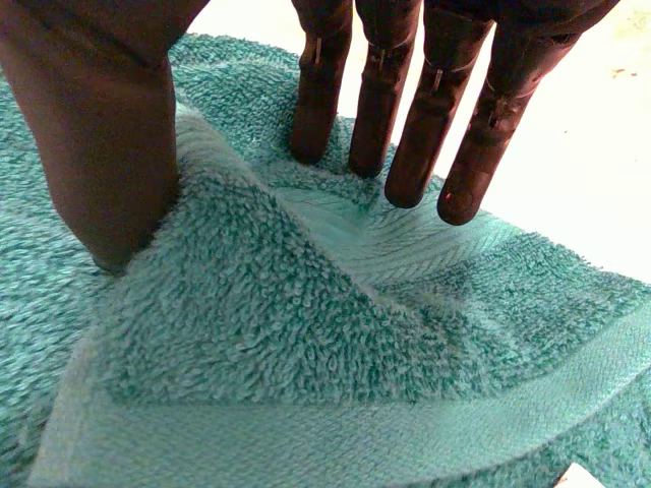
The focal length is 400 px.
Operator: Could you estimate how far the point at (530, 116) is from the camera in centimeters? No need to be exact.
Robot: 57 centimeters
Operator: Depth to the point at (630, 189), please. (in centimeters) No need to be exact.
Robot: 46 centimeters
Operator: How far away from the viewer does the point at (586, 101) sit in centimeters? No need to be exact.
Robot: 54 centimeters
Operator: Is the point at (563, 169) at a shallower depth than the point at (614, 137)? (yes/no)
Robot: yes
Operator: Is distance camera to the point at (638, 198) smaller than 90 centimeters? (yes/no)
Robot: yes
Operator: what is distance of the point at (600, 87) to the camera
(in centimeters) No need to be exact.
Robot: 53 centimeters
